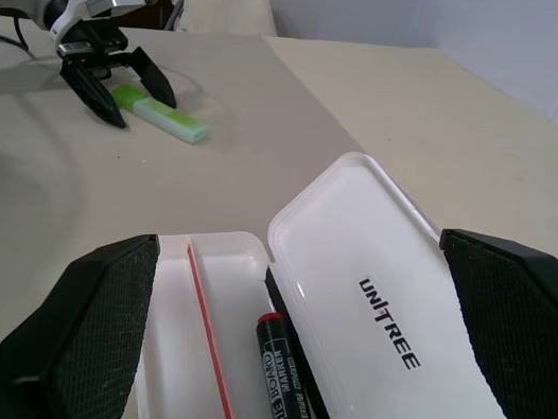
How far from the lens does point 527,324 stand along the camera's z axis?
0.233 ft

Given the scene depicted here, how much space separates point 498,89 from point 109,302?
2.809 feet

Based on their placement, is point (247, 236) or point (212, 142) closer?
point (247, 236)

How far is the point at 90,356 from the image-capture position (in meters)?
0.06

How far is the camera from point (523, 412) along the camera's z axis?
0.07 m

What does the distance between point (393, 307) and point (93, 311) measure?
18.2 cm

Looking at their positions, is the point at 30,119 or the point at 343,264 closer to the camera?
the point at 343,264

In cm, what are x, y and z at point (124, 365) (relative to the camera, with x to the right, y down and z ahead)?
(-2.9, 2.9, 7.7)

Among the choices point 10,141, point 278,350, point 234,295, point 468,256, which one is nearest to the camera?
point 468,256

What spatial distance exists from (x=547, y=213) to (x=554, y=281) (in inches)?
17.97

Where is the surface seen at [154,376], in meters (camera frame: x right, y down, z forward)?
(-0.066, 0.089, 0.218)

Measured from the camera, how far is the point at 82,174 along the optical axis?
343 mm

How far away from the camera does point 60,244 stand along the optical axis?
279 millimetres

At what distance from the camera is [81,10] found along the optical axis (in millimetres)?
368

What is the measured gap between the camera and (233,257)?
292 millimetres

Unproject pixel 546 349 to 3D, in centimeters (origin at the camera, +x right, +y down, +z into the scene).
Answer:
(4.2, 2.2, 6.6)

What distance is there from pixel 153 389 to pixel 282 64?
1.789ft

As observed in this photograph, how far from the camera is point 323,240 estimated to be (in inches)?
10.59

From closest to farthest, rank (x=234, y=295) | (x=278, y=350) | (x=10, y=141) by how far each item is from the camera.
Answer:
(x=278, y=350)
(x=234, y=295)
(x=10, y=141)

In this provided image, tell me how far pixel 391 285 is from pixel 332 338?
46 mm

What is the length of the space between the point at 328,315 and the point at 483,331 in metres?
0.16

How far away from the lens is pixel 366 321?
0.23 meters

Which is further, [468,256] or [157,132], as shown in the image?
[157,132]
